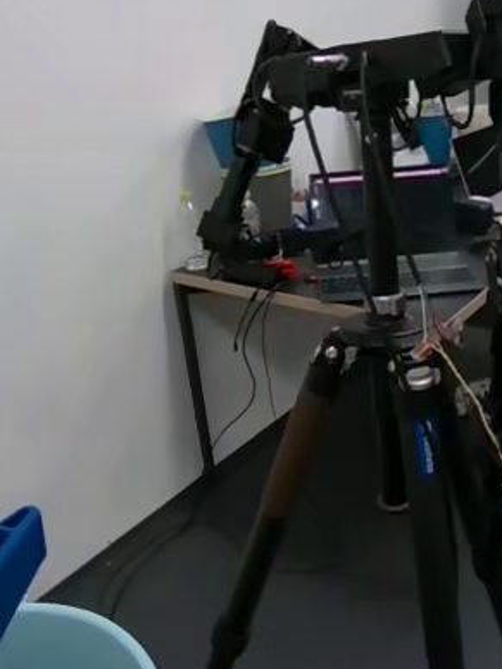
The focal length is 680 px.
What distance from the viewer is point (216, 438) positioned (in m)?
2.098

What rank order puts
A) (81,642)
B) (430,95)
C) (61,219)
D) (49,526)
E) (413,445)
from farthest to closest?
(49,526) > (61,219) > (413,445) > (430,95) > (81,642)

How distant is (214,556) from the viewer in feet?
5.862

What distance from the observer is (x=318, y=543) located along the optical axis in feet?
5.807

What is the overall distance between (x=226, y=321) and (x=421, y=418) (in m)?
1.378

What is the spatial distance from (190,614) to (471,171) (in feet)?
4.911

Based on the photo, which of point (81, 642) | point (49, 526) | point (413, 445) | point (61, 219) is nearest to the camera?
point (81, 642)

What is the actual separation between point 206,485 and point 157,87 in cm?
114.1

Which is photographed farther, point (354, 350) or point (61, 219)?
point (61, 219)

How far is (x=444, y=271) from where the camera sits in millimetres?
1571

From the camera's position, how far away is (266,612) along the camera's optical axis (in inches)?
62.00

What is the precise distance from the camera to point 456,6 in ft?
9.030

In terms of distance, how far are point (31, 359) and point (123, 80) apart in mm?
683

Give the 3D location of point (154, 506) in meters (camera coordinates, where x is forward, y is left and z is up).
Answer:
(1.963, 0.274, -0.490)

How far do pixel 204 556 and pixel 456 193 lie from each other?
1.202 m

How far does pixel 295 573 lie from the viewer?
1.681m

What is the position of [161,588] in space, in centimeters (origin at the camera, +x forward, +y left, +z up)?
(170.3, 22.1, -63.2)

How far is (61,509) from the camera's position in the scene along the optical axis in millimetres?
1717

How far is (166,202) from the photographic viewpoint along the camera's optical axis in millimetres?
1773

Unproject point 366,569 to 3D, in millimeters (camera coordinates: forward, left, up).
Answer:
(1660, -285, -581)

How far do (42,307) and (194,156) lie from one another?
581 millimetres

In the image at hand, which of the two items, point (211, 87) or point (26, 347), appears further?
point (211, 87)

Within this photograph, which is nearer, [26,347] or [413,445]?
[413,445]
